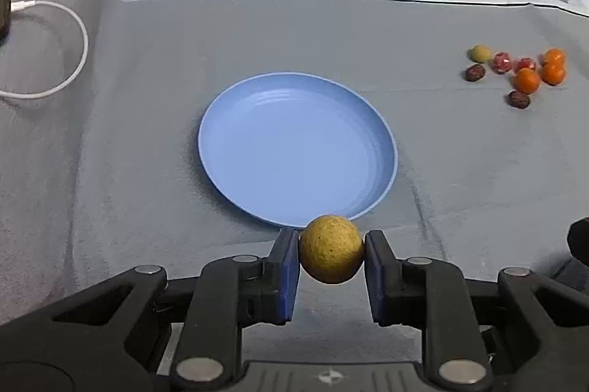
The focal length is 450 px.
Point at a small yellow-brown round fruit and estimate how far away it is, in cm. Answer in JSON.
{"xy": [332, 244], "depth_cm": 13.1}
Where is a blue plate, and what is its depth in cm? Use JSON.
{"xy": [292, 147], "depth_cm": 45.9}
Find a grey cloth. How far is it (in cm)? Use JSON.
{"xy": [5, 207], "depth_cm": 24.7}
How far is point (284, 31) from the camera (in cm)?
59.1
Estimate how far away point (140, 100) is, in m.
0.466
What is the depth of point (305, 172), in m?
0.443
